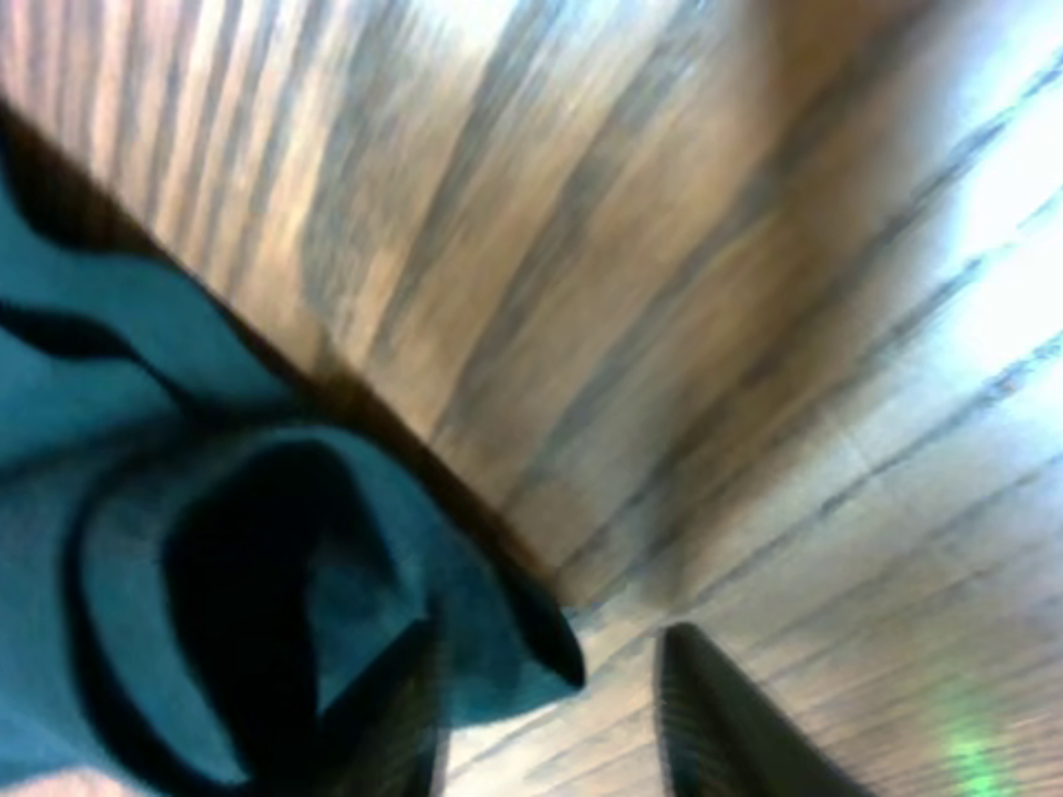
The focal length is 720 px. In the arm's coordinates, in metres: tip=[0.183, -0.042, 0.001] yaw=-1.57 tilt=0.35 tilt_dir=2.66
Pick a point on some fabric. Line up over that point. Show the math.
Fabric: at (125, 443)
Spot straight below the gripper: (559, 597)
Offset right in the picture: about -0.057 m
Offset up in the picture: about 0.022 m
Picture right, in the arm's axes = (cos(yaw), sin(yaw)) = (cos(-1.57), sin(-1.57)) = (0.001, -1.000)
Picture up, in the arm's axes = (-sin(yaw), cos(yaw)) = (1.000, 0.001)
Move = offset right * picture right + offset up * picture up = -0.057 * (0.001, -1.000) + 0.022 * (1.000, 0.001) = (0.022, 0.057) m
Target = tip + move = (0.183, -0.042) + (0.022, 0.057) = (0.205, 0.015) m
Distance to move = sqrt(0.022^2 + 0.057^2) = 0.061 m
Lined up before moving (within 0.02 m)? 0.061 >= 0.02, so no
